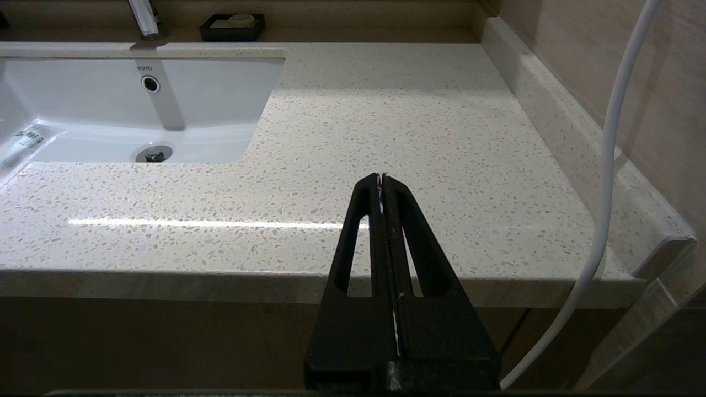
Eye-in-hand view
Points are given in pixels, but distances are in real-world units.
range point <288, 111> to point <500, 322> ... 29.1 centimeters
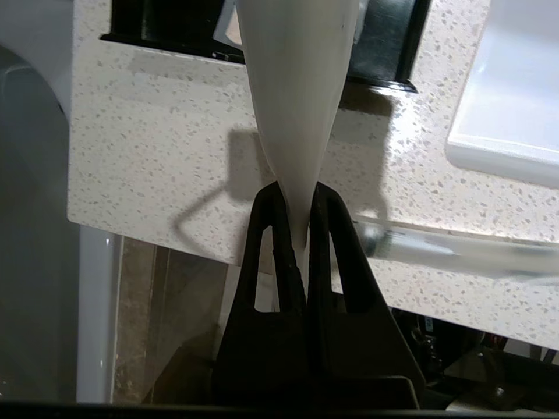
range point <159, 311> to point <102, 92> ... 55.8 centimeters
